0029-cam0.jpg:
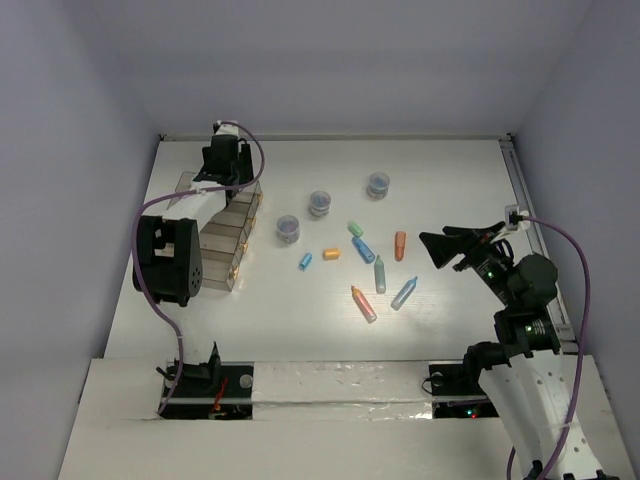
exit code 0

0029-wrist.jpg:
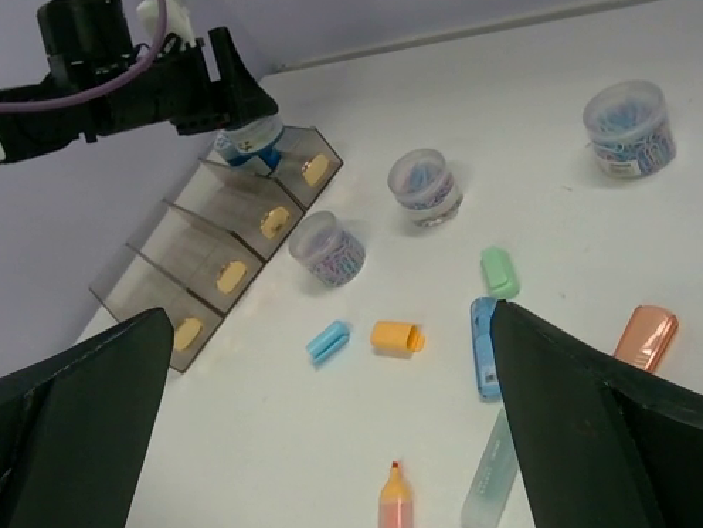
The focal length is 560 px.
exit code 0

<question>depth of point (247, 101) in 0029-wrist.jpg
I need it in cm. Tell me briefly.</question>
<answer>Somewhere near 60.0 cm.</answer>
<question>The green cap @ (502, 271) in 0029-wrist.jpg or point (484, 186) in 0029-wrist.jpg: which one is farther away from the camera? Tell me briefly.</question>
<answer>That would be point (484, 186) in 0029-wrist.jpg.</answer>
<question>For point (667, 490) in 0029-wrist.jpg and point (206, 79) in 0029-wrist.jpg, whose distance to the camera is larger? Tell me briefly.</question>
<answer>Point (206, 79) in 0029-wrist.jpg is deeper.</answer>
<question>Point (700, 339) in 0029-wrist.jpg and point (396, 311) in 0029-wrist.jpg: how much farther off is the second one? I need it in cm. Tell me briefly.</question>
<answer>Something like 15.8 cm.</answer>
